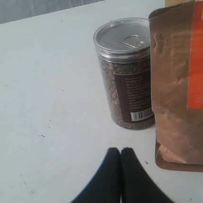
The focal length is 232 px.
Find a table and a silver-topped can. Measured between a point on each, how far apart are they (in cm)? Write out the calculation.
Table: at (23, 118), depth ≈ 35.7 cm
Silver-topped can: at (124, 71), depth ≈ 23.8 cm
Gap in the image plane ≈ 16.1 cm
Depth gap = 35.7 − 23.8 = 11.9 cm
Distance = √(gap in the image plane² + depth gap²) = √(16.1² + 11.9²) = 20.0 cm
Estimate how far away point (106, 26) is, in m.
0.258
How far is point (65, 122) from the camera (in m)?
0.340
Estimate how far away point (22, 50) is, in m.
0.524
